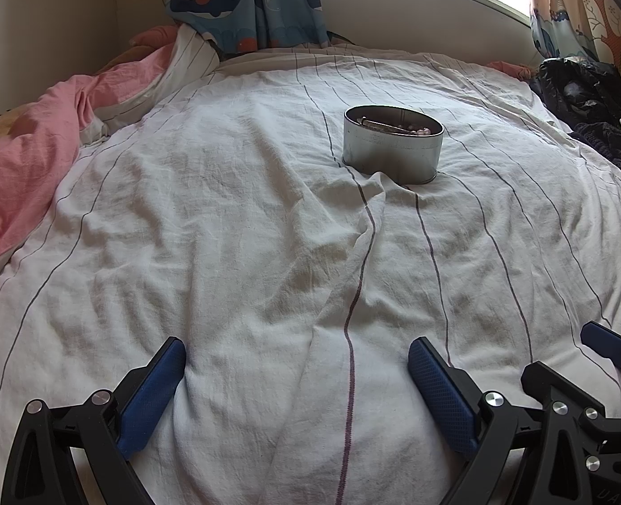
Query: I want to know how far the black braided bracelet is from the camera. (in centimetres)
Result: No black braided bracelet in this image.
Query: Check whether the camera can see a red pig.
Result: No.
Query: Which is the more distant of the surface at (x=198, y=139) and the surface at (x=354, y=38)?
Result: The surface at (x=354, y=38).
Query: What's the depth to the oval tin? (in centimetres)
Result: Approximately 20.9cm.
